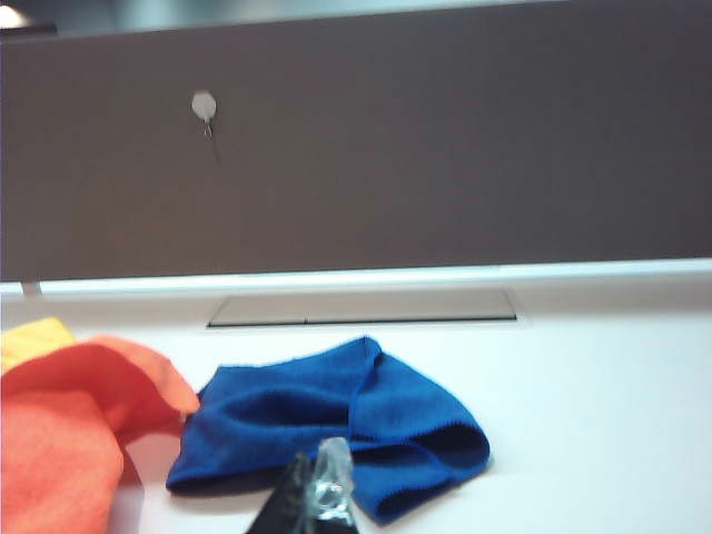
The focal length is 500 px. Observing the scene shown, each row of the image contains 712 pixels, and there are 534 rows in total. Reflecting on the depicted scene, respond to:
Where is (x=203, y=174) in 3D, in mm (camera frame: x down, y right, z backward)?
(-121, -212, -674)

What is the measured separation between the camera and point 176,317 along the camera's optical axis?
0.65 metres

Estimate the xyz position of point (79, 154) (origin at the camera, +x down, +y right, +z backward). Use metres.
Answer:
(-0.147, -0.375, -0.674)

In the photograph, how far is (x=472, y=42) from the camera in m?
0.60

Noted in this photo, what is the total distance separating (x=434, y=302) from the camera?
646 mm

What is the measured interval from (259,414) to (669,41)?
606 millimetres

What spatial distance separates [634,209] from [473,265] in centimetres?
21.6

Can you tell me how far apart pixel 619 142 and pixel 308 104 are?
38.8 cm

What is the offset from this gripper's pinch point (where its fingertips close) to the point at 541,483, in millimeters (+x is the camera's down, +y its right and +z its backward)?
(111, 131, -251)

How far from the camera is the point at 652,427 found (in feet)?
1.29

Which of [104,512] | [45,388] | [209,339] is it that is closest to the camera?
[104,512]

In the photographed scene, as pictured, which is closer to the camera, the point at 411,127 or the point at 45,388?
the point at 45,388

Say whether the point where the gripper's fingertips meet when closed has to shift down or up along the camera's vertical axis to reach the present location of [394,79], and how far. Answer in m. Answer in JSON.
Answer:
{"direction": "up", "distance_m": 0.264}

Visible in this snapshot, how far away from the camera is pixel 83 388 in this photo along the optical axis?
38.5cm

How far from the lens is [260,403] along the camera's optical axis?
0.38m

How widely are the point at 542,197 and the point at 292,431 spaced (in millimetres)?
461

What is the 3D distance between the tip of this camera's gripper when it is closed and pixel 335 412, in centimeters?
29.8

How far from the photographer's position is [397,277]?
73.1cm

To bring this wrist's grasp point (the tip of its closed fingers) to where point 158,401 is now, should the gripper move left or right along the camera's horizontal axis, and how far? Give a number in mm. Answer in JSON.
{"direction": "left", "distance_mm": 149}

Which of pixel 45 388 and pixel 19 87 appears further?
pixel 19 87

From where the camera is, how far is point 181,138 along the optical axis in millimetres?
659

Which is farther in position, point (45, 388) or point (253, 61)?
point (253, 61)

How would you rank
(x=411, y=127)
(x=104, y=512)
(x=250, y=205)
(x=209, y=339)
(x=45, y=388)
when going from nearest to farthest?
(x=104, y=512), (x=45, y=388), (x=209, y=339), (x=411, y=127), (x=250, y=205)

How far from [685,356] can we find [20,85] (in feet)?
2.72

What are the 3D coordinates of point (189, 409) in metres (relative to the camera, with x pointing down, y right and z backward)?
(0.109, -0.130, -0.381)

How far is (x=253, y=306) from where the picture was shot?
2.199 ft

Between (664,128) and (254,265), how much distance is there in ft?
1.83
